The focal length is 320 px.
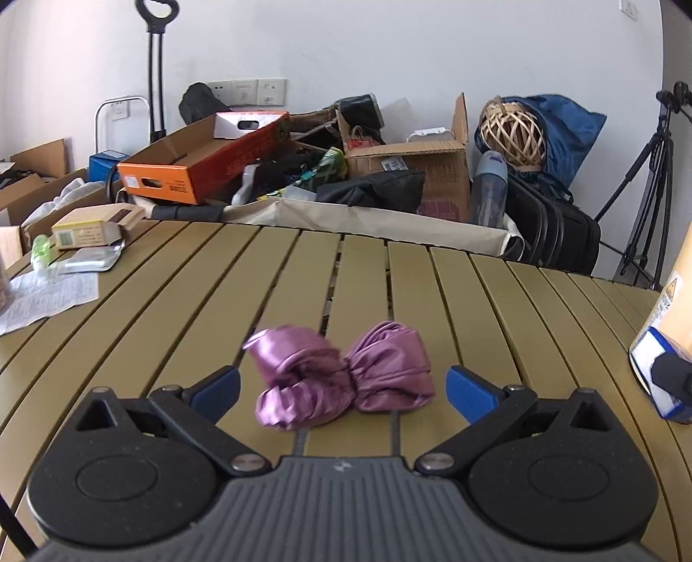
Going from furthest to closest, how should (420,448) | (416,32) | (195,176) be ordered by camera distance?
(416,32), (195,176), (420,448)

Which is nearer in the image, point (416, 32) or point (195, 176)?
point (195, 176)

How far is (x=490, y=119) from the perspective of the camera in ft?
2.396

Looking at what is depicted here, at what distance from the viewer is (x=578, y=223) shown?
582mm

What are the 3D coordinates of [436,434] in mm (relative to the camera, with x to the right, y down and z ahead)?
(62, 98, 197)

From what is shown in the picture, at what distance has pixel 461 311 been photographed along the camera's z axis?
32.1cm

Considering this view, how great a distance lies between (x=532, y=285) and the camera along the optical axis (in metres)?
0.382

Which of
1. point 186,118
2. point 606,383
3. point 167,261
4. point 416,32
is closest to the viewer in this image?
point 606,383

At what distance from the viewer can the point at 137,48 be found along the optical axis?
70.6cm

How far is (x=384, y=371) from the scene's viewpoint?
19.5cm

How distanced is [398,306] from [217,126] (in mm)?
721

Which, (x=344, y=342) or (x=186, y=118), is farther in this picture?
(x=186, y=118)

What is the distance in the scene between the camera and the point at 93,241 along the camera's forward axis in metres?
0.363

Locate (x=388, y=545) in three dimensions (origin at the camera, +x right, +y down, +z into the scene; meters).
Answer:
(0.007, 0.040, 0.038)

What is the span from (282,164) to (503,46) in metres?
0.769

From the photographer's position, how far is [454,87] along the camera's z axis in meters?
0.766

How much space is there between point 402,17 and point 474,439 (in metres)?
1.014

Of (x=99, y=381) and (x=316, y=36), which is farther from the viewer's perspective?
(x=316, y=36)

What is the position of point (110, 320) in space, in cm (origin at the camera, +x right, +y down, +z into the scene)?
(-22.9, 3.1, 25.5)

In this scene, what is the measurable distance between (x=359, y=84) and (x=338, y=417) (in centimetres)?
90.1

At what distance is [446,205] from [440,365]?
39.4cm

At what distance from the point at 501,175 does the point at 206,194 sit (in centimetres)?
54.7

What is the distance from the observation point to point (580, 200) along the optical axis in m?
0.855
